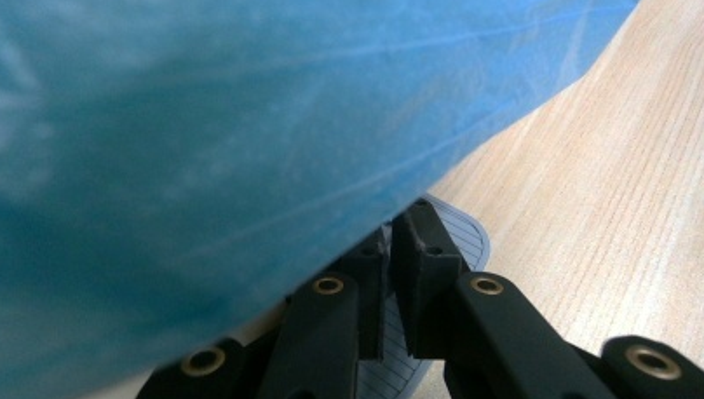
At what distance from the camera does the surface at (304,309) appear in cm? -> 6.3
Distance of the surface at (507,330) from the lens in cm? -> 5.5
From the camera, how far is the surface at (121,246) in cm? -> 7.8
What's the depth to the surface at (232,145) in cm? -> 8.2
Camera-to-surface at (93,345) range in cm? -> 8.1
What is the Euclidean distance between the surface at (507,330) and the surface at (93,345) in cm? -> 8.4
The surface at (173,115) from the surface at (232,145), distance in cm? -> 1.4
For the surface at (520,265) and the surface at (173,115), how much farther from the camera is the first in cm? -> 3.9
